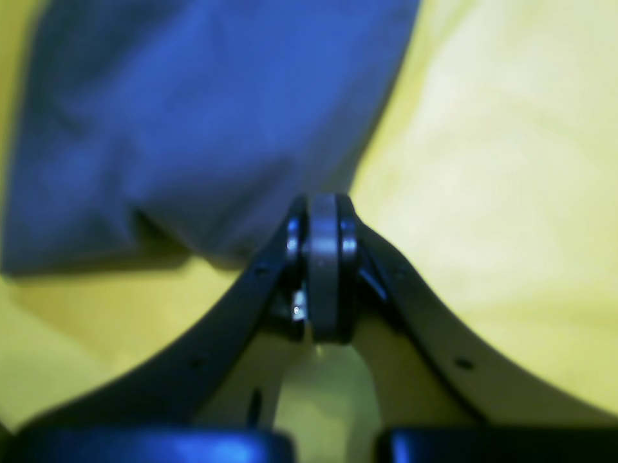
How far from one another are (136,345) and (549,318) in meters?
0.23

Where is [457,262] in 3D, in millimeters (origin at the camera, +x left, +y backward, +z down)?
(-88, -204, 18)

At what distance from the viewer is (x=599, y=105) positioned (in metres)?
0.23

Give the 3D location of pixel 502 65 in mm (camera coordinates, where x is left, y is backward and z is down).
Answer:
(-131, -232, -113)

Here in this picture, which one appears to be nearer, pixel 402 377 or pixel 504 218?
pixel 402 377

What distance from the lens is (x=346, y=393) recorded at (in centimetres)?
19.0

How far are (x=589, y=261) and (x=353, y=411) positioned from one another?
16.7 cm

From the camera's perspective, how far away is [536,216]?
211 millimetres

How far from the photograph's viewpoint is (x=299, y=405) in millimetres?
190

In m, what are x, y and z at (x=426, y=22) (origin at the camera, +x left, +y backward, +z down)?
(-0.081, -0.238, -0.144)

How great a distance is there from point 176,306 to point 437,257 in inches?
5.92

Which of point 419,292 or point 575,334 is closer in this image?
point 419,292

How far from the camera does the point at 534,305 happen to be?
0.654 ft

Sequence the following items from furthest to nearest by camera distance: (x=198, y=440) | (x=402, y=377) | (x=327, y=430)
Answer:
(x=327, y=430) → (x=402, y=377) → (x=198, y=440)

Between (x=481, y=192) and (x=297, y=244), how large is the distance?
0.17 metres

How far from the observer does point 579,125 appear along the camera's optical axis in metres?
0.22

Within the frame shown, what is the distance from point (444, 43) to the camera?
0.23 m

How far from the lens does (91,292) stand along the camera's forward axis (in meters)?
0.20

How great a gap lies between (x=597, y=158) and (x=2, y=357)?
366 millimetres

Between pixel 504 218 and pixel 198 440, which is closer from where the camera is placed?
pixel 198 440

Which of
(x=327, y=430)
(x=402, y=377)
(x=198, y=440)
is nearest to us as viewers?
(x=198, y=440)

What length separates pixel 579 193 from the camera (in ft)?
0.70

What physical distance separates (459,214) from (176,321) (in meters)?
0.17
